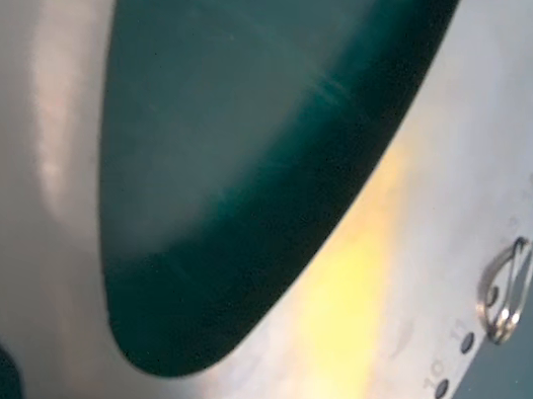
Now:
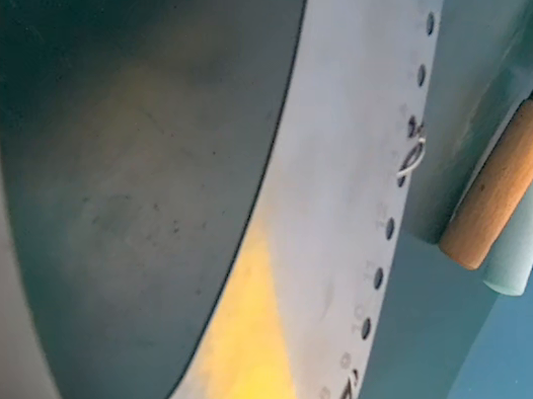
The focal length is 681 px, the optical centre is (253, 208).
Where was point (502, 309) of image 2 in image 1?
out of view
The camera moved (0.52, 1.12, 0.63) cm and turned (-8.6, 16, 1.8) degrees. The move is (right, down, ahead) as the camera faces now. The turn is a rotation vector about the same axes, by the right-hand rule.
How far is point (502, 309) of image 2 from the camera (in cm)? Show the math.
Match in image 1: out of view, so can't triangulate
Depth ≈ 65.6 cm
